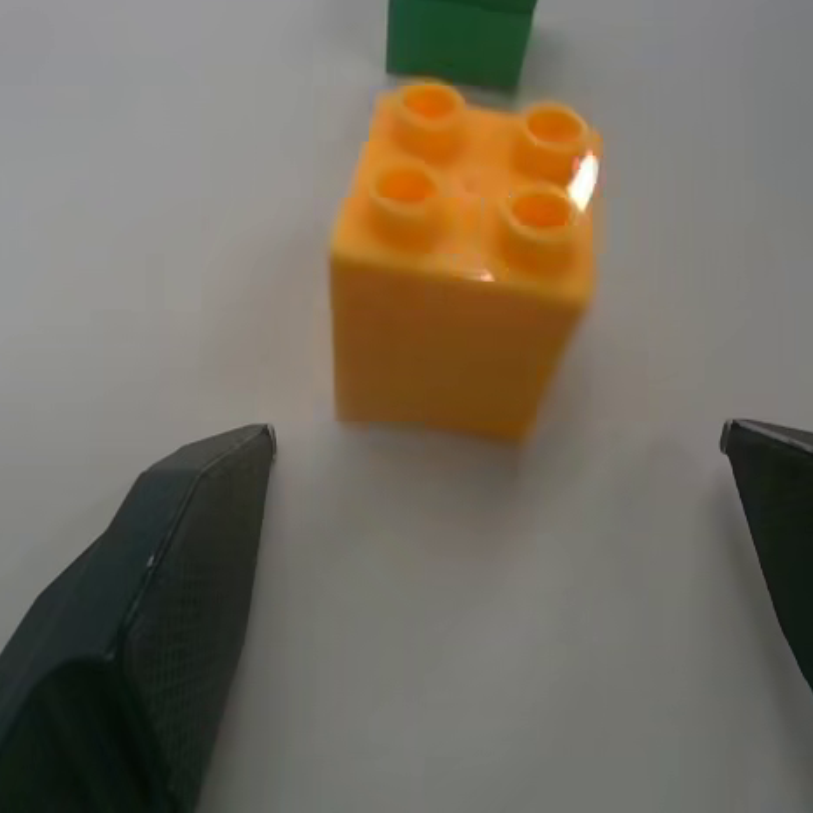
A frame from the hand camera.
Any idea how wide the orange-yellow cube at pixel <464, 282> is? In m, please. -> 0.03
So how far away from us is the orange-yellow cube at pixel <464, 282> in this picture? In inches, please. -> 3
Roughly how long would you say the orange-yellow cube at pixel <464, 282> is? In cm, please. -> 5
